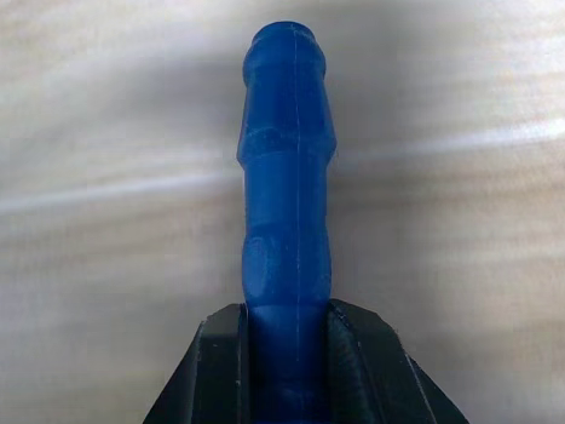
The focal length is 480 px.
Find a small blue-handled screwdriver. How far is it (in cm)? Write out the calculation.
Location: (286, 268)
Edge pixels: (244, 292), (331, 294)
Apparent span = sqrt((331 - 244)^2 + (294 - 292)^2) = 87 px
Physical span: about 1.7 cm
Depth = focal length * physical span / apparent span = 480 * 1.7 / 87 = 9.4 cm
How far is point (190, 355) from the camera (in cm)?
7.6
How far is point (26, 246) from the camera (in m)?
0.122
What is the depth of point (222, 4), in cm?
13.9
